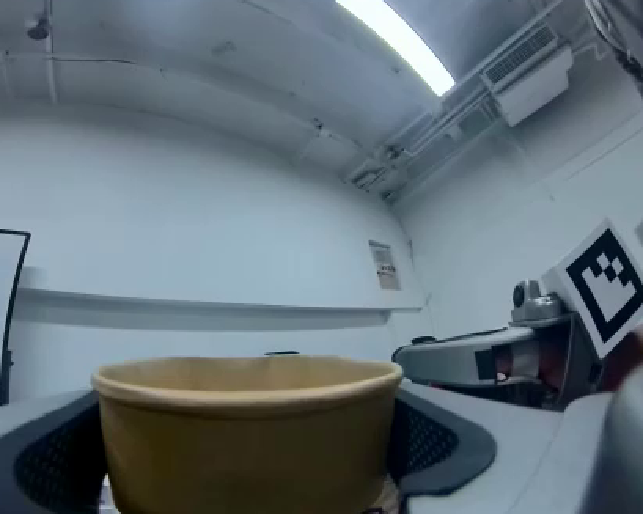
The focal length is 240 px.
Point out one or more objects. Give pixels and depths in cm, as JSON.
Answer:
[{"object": "container", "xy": [247, 440], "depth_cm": 5.8}]

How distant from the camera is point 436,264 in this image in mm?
3153

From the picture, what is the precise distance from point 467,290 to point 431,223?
0.967 meters

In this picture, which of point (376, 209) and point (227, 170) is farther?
point (376, 209)

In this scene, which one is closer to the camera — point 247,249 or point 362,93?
point 247,249

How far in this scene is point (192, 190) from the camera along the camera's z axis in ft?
4.966

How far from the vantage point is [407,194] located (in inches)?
136.98

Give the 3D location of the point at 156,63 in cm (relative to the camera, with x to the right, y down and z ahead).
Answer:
(-108.4, -149.1, 120.8)

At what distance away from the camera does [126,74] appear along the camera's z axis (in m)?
1.170

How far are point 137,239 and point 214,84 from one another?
4.451 feet

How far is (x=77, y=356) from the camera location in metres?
0.753

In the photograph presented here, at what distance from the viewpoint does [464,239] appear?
291.9 cm

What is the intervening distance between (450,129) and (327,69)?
171.7cm

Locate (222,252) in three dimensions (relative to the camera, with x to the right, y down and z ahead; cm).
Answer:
(-65.2, -3.8, 148.5)

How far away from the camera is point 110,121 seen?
124.7 centimetres

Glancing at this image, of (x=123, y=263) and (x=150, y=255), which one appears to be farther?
(x=150, y=255)

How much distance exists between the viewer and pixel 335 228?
2.461 metres

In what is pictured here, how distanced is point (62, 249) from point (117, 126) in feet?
3.706
